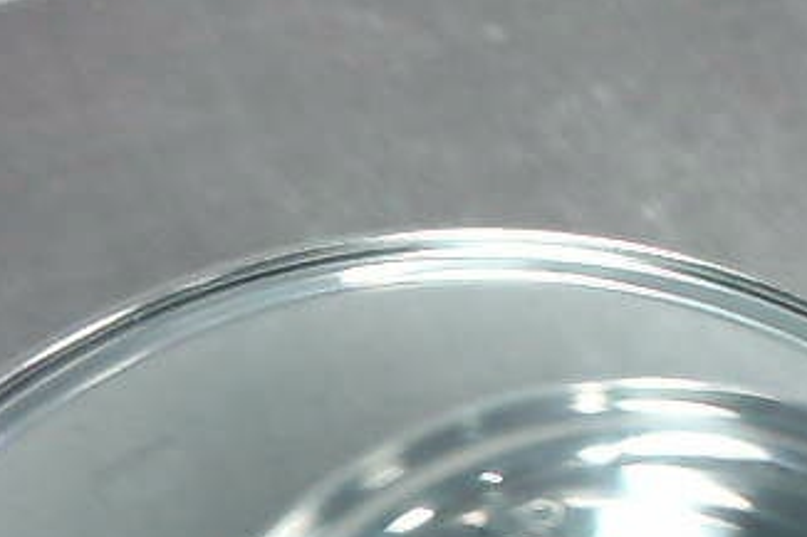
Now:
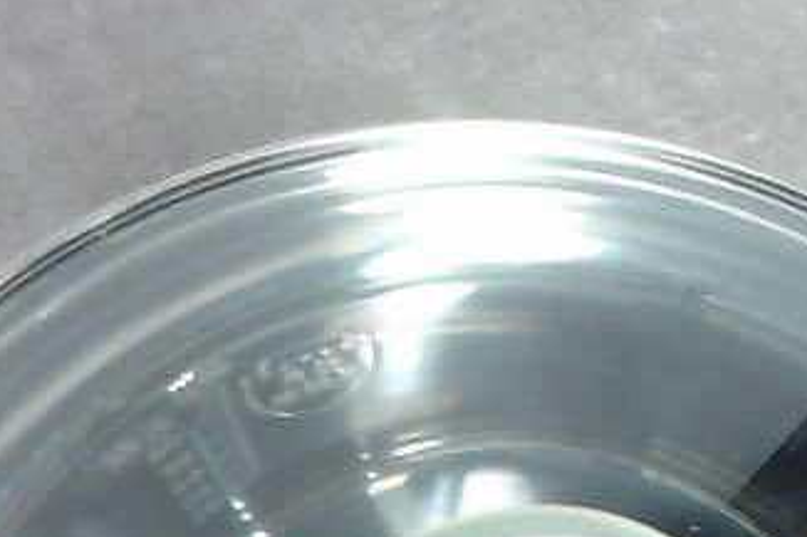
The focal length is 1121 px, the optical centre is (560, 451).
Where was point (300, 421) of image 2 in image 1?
out of view
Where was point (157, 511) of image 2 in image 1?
out of view
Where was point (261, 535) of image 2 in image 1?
out of view
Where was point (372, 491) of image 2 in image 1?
out of view
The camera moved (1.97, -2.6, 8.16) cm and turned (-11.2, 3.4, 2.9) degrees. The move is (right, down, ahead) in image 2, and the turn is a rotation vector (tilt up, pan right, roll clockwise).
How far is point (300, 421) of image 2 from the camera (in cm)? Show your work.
Same point in image 1: out of view, so can't triangulate
Depth ~ 20.0 cm
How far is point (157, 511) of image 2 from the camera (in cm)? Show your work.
Same point in image 1: out of view, so can't triangulate
Depth ~ 19.7 cm
